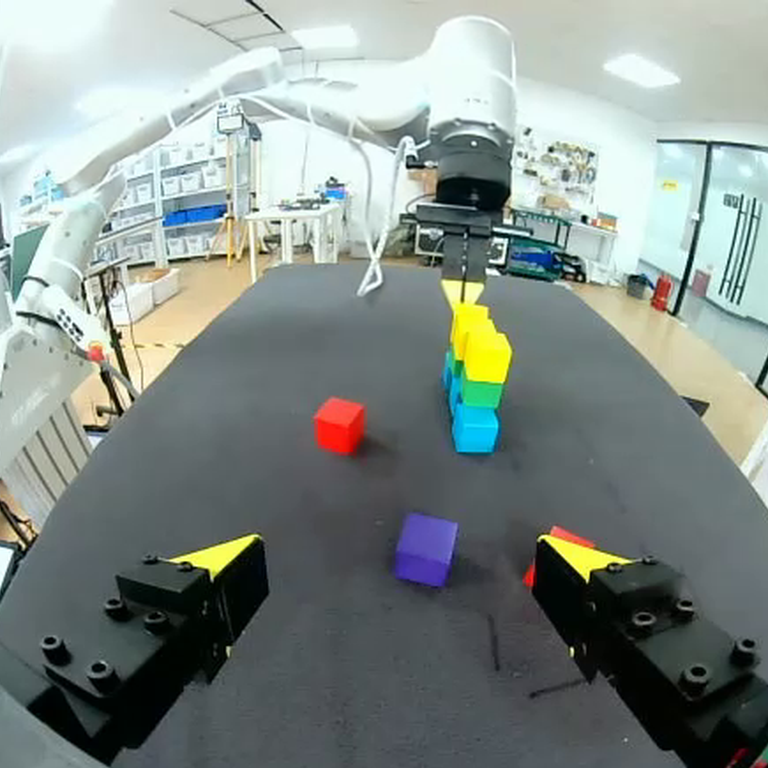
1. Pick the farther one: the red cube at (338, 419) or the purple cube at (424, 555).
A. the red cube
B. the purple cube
A
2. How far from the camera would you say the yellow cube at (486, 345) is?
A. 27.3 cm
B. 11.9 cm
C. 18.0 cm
A
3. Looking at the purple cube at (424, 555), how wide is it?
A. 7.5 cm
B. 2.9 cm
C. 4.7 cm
B
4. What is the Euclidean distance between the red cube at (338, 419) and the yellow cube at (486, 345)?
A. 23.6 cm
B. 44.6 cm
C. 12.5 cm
C
